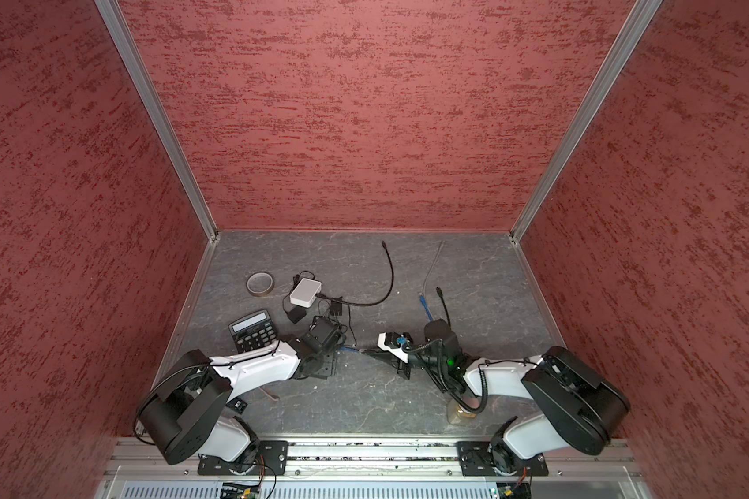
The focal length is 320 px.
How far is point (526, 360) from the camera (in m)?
0.535
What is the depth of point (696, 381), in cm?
62.4
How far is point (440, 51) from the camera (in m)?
0.792
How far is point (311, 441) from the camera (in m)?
0.788
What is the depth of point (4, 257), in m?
0.519
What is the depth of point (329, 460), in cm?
76.3
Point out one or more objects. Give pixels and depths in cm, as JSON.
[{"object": "black power adapter with cable", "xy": [296, 315], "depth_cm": 99.0}, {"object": "brown tape roll", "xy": [259, 283], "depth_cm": 108.4}, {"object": "white slotted cable duct", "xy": [274, 494], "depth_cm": 71.2}]
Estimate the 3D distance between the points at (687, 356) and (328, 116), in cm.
99.6
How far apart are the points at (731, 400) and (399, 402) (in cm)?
62.5
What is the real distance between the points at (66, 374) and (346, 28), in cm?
95.5
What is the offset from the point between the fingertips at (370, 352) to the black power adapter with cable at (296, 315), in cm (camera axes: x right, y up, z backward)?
-22.1, 7.1, -15.5
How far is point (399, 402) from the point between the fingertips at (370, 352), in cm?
15.4
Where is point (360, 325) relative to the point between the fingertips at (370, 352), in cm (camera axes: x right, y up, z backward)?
-2.2, 4.1, -14.7
